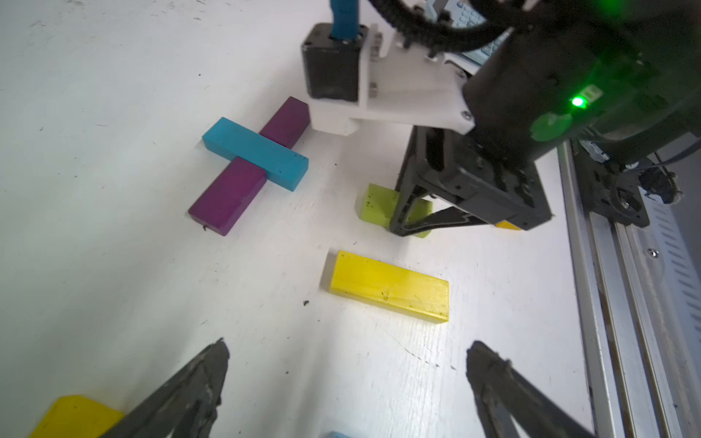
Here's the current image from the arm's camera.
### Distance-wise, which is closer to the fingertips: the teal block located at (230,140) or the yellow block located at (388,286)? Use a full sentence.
Of the teal block located at (230,140) and the yellow block located at (388,286), the one the claw is nearest to is the yellow block.

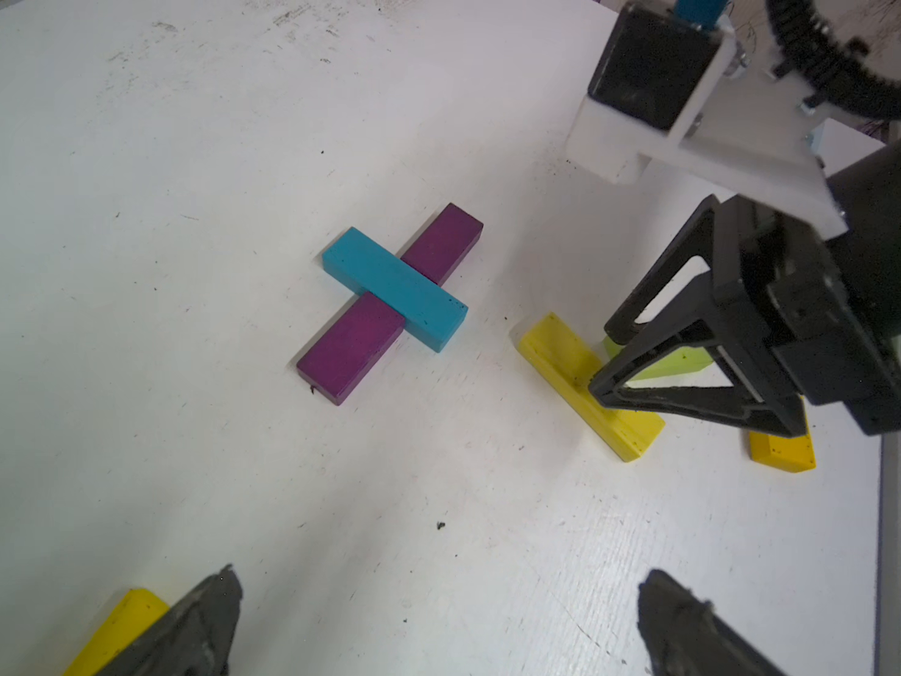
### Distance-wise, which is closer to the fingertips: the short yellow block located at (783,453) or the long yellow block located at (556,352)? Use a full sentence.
Of the short yellow block located at (783,453) and the long yellow block located at (556,352), the one the claw is nearest to is the long yellow block.

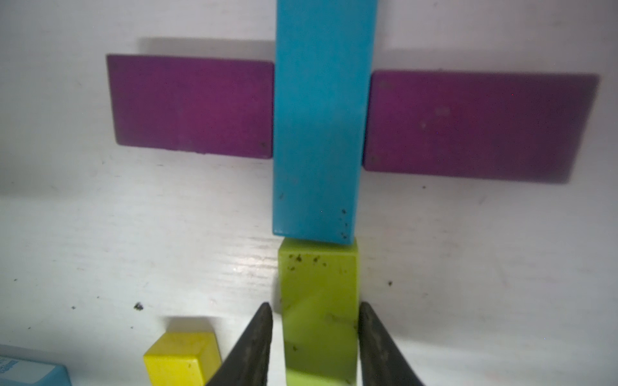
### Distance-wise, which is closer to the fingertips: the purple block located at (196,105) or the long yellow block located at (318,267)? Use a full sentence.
Of the purple block located at (196,105) and the long yellow block located at (318,267), the one the claw is nearest to is the long yellow block.

